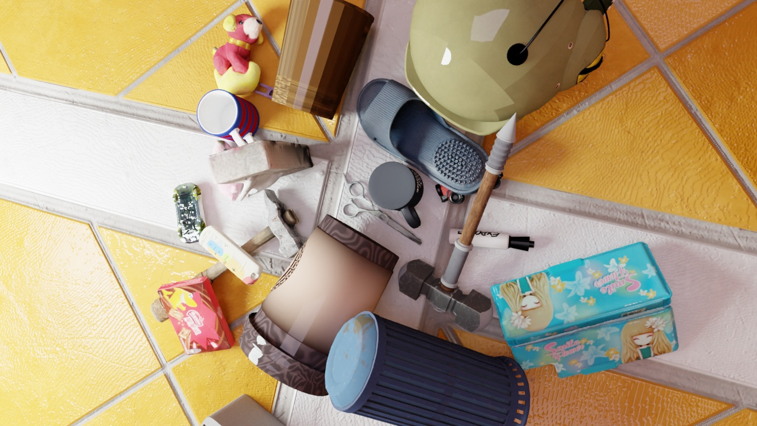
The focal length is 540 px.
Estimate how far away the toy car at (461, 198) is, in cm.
81.8
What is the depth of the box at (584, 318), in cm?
76.7
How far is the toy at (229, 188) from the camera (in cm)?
91.1
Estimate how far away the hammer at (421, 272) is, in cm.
74.1
